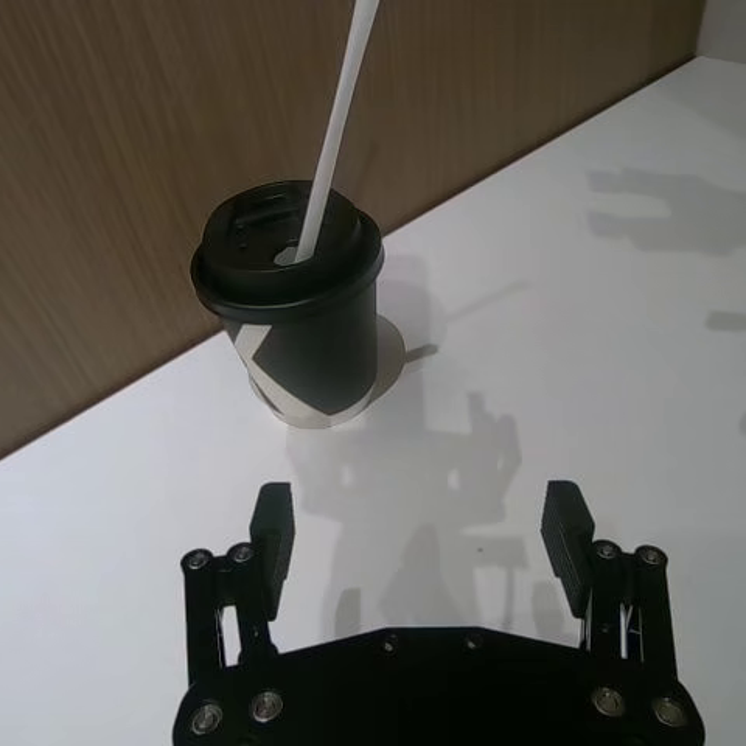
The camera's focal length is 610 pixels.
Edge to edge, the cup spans 80 millimeters.
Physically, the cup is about 120 millimeters in length.
